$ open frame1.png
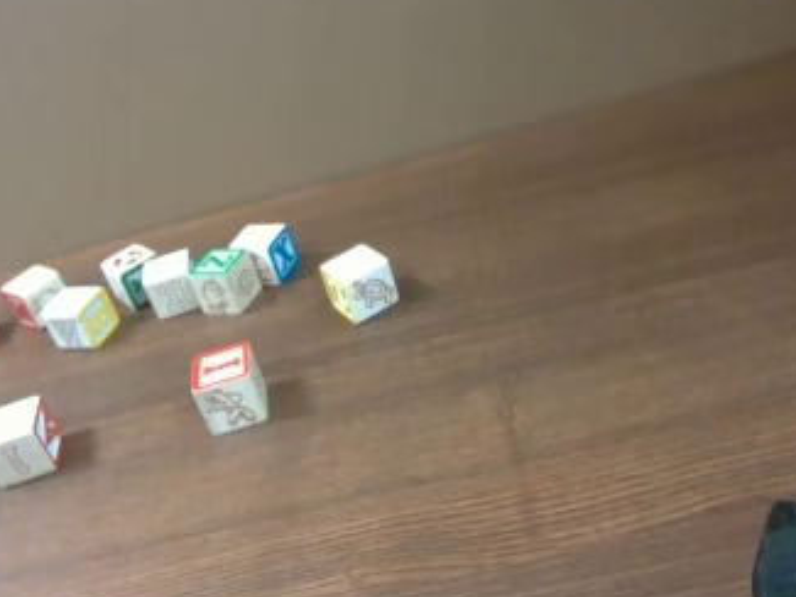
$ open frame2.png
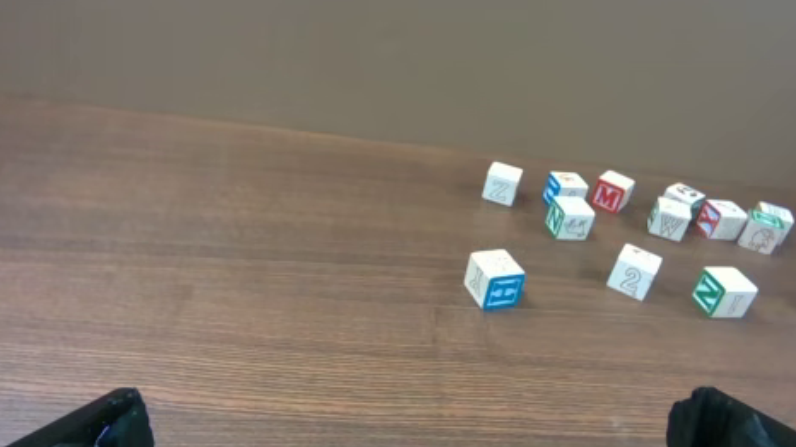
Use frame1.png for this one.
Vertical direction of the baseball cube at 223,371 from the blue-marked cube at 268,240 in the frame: down
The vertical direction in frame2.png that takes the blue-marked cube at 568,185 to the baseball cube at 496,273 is down.
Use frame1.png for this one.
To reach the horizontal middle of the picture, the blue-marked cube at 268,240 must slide right.
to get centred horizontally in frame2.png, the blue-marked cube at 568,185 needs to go left.
